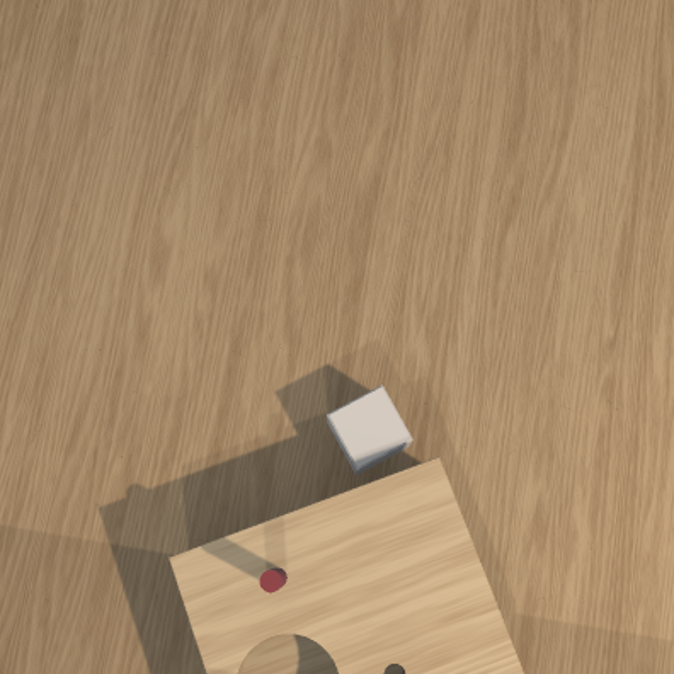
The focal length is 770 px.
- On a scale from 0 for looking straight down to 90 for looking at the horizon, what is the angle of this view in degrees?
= 15
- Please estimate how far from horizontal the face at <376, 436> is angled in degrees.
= 0
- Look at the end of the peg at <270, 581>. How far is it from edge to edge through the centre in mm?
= 11
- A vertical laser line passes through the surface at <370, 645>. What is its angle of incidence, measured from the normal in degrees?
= 0
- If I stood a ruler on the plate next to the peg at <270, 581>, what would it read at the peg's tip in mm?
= 35
